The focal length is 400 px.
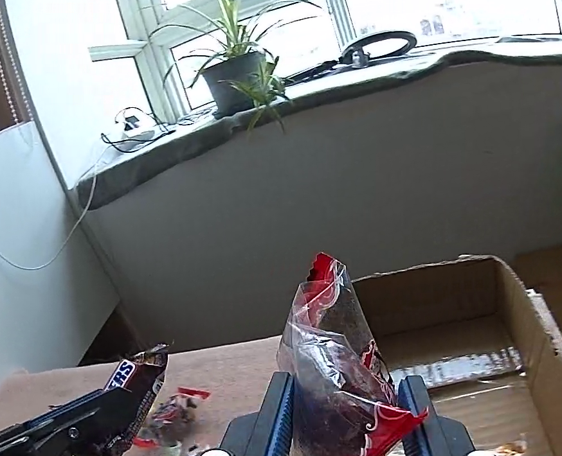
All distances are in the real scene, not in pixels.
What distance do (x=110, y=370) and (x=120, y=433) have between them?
0.344 metres

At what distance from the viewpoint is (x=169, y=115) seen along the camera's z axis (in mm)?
1517

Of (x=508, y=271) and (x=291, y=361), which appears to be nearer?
(x=291, y=361)

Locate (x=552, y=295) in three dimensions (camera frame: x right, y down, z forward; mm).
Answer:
(518, 116, 626)

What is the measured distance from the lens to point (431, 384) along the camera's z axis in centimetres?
27.5

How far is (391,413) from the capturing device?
0.088 m

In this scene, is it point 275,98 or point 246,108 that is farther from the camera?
point 246,108

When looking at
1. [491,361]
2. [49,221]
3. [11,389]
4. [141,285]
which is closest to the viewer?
[491,361]

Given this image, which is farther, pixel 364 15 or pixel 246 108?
pixel 364 15

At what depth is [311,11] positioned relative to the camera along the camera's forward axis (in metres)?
1.324

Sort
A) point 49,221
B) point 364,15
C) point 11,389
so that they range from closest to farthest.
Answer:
point 11,389 < point 49,221 < point 364,15

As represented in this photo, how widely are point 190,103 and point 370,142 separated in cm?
105.3

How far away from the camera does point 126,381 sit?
0.180m

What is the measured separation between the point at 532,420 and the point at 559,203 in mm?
693

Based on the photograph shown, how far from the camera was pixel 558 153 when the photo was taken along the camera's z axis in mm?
667

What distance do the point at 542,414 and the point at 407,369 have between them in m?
0.120

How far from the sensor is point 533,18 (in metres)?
1.168

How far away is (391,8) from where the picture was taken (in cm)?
127.9

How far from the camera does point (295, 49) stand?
54.79 inches

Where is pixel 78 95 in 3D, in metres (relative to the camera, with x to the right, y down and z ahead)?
(-0.567, -0.380, 0.959)

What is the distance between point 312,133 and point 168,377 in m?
0.508

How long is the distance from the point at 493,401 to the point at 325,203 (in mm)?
582

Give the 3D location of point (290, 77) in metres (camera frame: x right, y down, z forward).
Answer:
(0.017, -0.481, 1.203)
